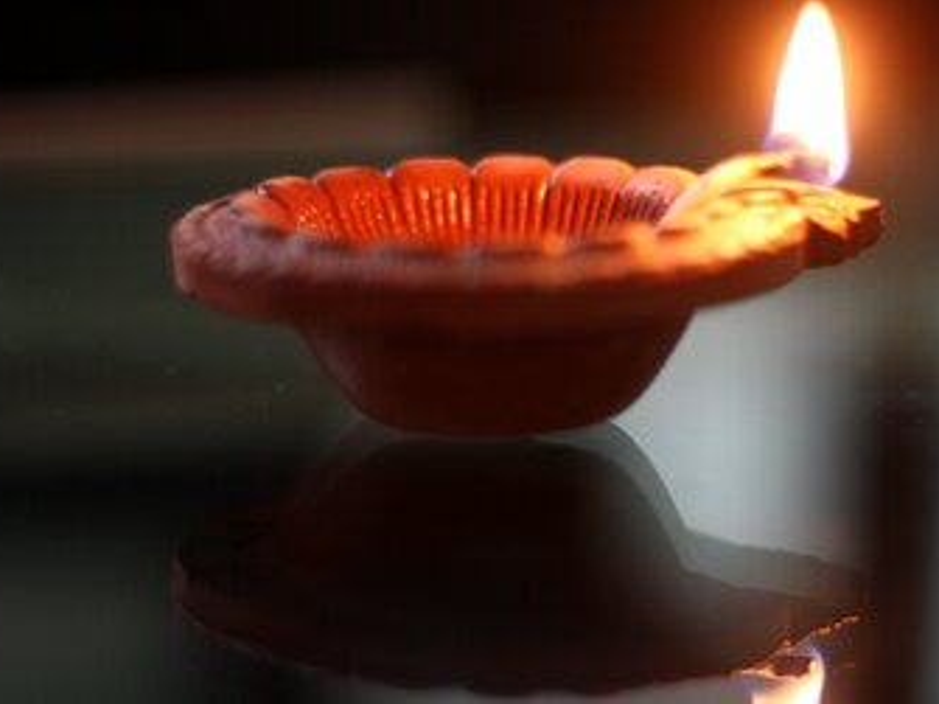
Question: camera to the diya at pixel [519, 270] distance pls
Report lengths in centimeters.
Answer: 26.7 centimeters

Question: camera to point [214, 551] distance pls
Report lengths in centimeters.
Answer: 28.4 centimeters

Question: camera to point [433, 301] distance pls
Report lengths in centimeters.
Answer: 26.6 centimeters

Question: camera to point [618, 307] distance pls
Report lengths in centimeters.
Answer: 26.8 centimeters

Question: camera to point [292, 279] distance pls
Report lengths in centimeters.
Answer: 27.0 centimeters

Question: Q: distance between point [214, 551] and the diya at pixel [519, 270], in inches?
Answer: 1.9 inches

